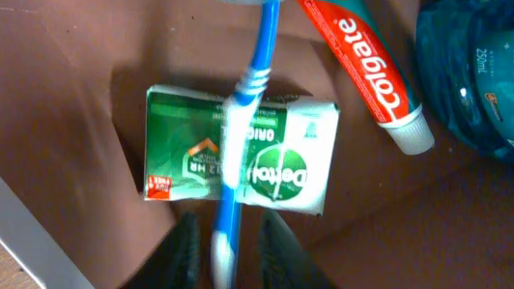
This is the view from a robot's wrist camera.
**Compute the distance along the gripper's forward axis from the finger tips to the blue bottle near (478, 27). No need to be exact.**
The blue bottle near (478, 27): 52 mm.

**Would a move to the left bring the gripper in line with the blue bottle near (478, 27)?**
No

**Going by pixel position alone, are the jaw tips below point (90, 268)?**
No.

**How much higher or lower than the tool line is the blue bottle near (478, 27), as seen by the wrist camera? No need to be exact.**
The blue bottle near (478, 27) is 50 mm up.

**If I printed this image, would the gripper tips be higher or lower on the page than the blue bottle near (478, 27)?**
In the image, the gripper tips appear lower than the blue bottle near (478, 27).

